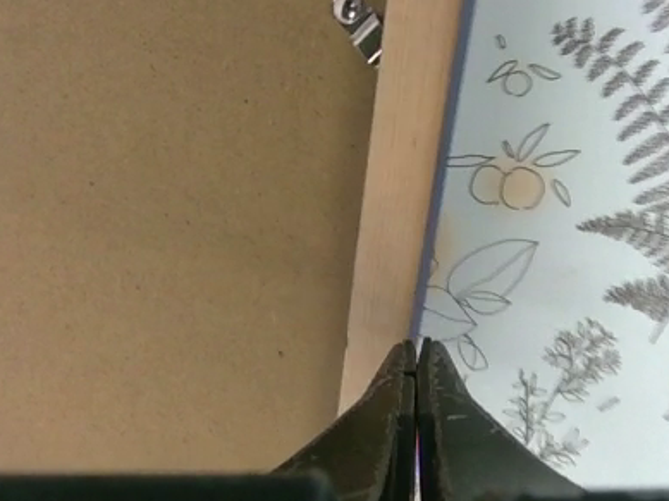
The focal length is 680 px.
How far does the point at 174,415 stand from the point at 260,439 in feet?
0.089

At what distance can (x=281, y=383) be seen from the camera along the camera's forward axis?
0.629 ft

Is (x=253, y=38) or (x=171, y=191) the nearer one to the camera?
(x=253, y=38)

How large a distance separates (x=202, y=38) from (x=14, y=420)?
0.142 metres

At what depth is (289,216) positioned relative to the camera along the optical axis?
173mm

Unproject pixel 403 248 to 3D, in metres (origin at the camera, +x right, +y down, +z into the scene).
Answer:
(0.017, 0.000, 0.163)

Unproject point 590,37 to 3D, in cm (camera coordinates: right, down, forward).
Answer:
(5.5, -4.6, 14.1)

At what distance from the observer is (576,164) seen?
0.494ft

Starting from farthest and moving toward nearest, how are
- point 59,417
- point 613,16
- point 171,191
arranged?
1. point 59,417
2. point 171,191
3. point 613,16

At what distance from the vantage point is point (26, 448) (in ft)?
0.759

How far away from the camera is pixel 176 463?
0.213 meters

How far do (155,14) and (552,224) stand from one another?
0.106m

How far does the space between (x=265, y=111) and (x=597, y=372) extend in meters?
0.105

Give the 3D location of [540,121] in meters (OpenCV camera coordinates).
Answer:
(0.047, -0.030, 0.150)

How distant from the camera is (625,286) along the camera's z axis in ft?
0.511

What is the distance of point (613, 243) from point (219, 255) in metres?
0.100

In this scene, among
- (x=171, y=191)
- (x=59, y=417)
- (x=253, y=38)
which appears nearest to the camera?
(x=253, y=38)

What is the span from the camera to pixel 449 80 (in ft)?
0.480

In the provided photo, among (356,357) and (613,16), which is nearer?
(613,16)

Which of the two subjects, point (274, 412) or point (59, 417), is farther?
point (59, 417)

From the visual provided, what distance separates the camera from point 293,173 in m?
0.168

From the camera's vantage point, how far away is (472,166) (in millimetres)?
159
